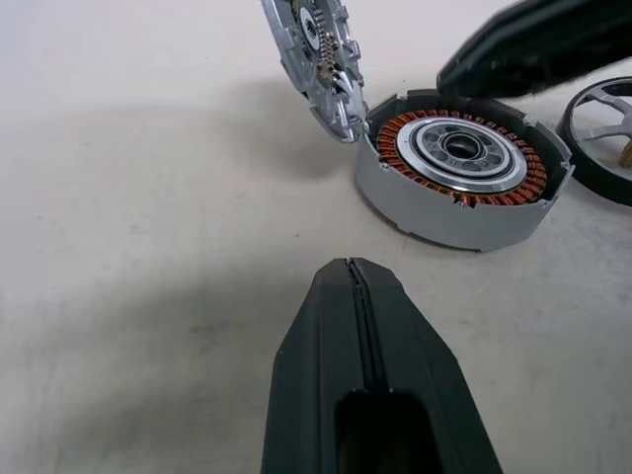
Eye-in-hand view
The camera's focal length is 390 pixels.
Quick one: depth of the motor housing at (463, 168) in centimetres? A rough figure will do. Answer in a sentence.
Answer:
From the viewpoint of this photo, the motor housing at (463, 168) is 16cm away.
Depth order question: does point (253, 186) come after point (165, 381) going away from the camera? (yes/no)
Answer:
yes
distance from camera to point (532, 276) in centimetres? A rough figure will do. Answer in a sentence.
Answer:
Relative to the camera, point (532, 276) sits at a depth of 15cm.
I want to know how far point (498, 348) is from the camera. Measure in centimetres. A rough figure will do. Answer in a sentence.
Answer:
Point (498, 348) lies at roughly 13cm from the camera.
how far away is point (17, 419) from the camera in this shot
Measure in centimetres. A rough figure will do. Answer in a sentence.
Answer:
The distance between the camera and point (17, 419) comes out to 11cm.
